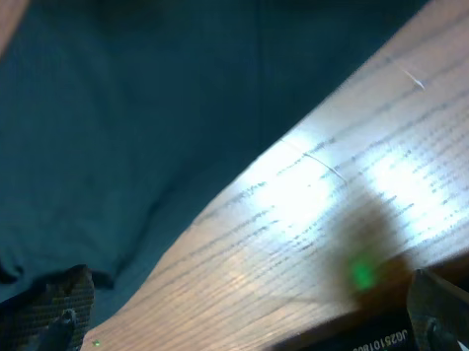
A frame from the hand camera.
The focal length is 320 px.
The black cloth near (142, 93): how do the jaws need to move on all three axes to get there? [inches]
Left: 2 in, then up: 2 in, then forward: 4 in
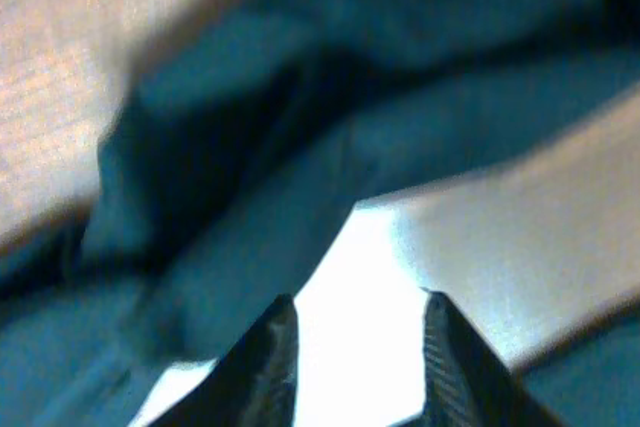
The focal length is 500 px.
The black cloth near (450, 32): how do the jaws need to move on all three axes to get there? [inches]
Right: 1 in, then up: 1 in, then forward: 4 in
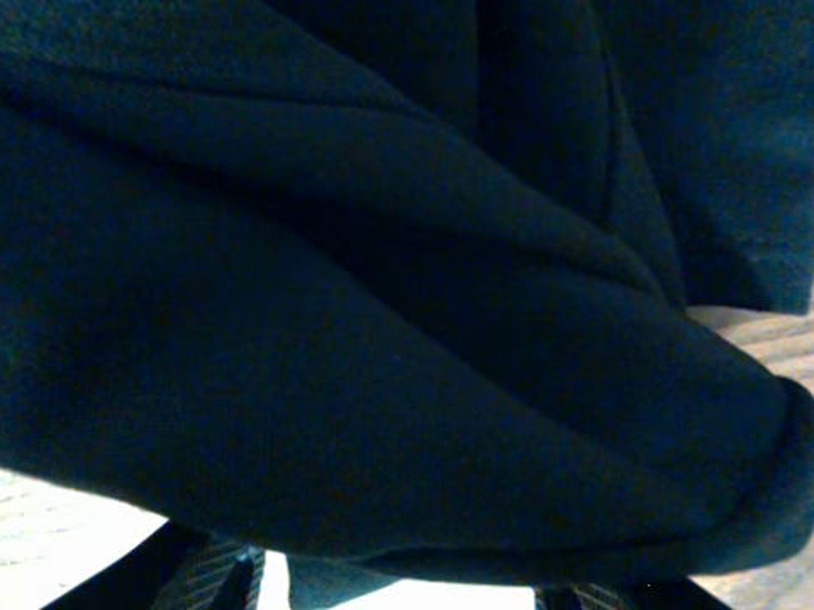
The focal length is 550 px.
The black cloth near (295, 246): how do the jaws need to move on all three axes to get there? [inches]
Left: 1 in, then up: 2 in, then back: 0 in
